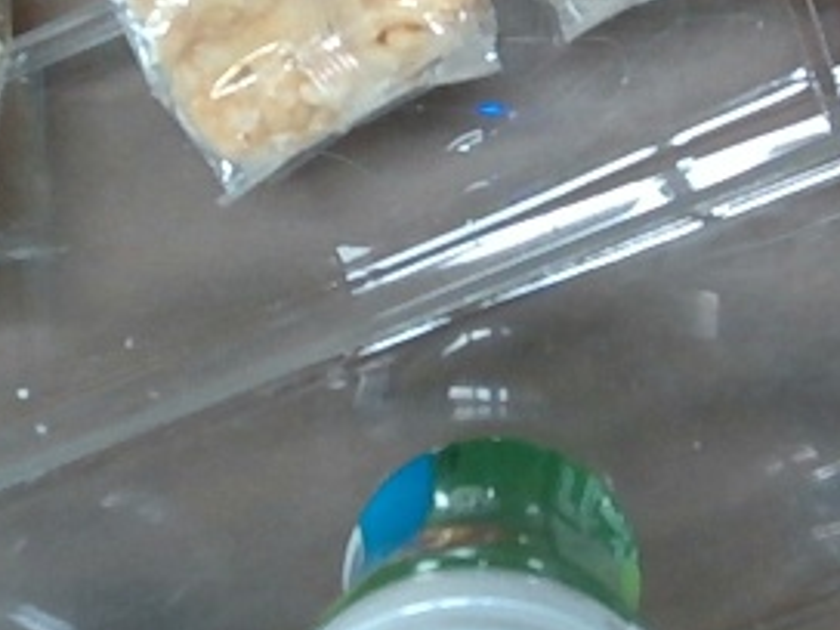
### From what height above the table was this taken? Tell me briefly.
The camera is 288 millimeters above the table.

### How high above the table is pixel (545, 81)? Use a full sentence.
Relative to the table, the height of pixel (545, 81) is 0 millimeters.

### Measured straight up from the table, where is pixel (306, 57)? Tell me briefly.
Measured up from the table, pixel (306, 57) is at 48 millimeters.

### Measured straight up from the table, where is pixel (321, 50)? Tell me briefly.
Measured up from the table, pixel (321, 50) is at 49 millimeters.

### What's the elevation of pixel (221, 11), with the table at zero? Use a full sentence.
Relative to the table, the height of pixel (221, 11) is 39 millimeters.

